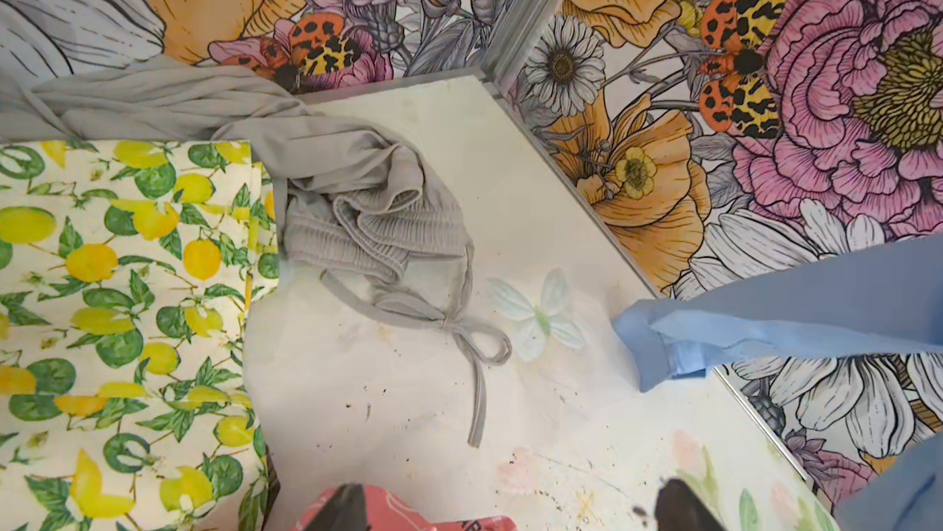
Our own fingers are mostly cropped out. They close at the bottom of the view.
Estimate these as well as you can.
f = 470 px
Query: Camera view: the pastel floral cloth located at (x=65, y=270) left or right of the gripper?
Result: left
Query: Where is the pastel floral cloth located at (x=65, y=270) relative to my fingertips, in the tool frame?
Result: 9.6 inches to the left, then 1.6 inches down, then 6.5 inches forward
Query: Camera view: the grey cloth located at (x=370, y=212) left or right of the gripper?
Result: left
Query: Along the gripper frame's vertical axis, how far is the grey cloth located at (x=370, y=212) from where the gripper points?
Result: 2.2 inches down
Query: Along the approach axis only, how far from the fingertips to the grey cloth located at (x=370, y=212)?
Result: roughly 10.9 inches
